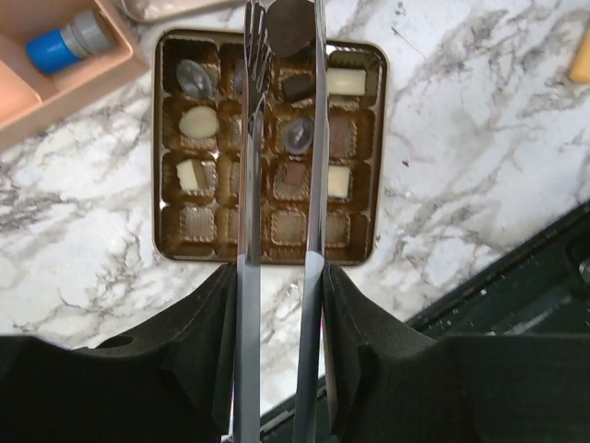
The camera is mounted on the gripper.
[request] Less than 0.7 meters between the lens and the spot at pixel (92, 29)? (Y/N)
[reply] Y
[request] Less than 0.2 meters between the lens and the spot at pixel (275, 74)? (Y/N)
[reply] N
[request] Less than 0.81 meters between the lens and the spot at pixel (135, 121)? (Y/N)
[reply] Y
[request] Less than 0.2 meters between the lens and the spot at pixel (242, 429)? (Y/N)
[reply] Y
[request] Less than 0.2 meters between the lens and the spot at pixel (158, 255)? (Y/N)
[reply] N
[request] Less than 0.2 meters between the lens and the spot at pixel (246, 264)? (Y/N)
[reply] Y
